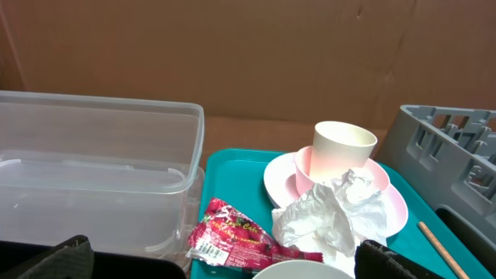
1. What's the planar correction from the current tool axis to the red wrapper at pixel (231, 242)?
right by 6 millimeters / down by 134 millimeters
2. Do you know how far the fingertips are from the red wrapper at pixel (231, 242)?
196 millimeters
